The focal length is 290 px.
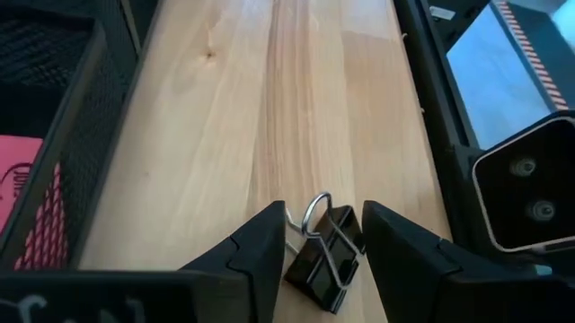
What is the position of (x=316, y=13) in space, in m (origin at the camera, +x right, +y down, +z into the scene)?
(0.020, -0.112, 0.215)

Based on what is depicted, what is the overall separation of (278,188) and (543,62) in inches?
94.92

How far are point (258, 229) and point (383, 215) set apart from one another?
3.8cm

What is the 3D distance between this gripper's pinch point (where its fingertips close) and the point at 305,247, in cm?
1.7

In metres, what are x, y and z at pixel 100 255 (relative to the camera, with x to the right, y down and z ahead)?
(-0.067, 0.032, 0.101)

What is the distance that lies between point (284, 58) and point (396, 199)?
0.107m

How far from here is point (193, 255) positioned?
11.1 cm

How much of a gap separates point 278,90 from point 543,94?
210.2cm

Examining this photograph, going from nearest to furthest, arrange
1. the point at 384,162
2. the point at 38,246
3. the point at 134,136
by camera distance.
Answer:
1. the point at 38,246
2. the point at 134,136
3. the point at 384,162

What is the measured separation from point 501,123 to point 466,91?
229 mm

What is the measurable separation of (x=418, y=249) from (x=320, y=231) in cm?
5.8

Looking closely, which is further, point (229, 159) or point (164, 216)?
point (229, 159)

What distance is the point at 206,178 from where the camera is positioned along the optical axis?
0.127 meters

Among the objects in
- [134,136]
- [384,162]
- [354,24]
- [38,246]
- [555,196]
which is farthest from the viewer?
[354,24]

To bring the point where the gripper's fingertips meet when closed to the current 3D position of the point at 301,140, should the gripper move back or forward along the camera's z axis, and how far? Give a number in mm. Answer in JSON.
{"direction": "forward", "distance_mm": 43}

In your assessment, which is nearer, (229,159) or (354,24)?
(229,159)

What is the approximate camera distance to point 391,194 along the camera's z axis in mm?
150

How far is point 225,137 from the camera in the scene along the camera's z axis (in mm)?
141

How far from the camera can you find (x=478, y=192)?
0.133m

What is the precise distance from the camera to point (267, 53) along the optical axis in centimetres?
17.9

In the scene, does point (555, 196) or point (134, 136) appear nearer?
point (555, 196)

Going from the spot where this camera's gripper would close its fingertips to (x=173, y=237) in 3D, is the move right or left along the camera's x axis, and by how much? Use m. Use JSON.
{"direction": "left", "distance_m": 0.055}

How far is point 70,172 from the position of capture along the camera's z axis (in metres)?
0.087

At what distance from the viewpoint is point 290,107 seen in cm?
16.2

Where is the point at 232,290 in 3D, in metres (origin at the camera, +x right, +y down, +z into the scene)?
(-0.010, 0.021, 0.049)

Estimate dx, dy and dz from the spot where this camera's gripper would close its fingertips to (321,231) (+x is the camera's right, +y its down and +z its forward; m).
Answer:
(0.003, 0.009, 0.011)

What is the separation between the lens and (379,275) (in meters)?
0.085
